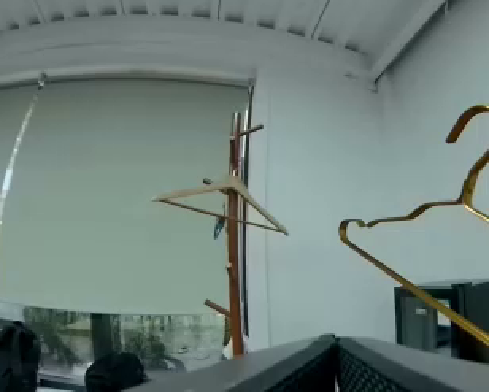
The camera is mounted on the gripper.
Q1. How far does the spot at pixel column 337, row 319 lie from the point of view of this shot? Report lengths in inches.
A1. 46.3 inches

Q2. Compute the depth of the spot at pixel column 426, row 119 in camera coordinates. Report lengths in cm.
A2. 122.3 centimeters

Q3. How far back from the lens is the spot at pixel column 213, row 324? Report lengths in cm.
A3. 142.9 centimeters

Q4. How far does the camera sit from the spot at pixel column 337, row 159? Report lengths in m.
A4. 1.492 meters

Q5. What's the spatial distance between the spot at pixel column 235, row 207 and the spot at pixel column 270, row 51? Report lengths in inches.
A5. 56.1 inches

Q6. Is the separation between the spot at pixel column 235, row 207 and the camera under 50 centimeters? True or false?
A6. False

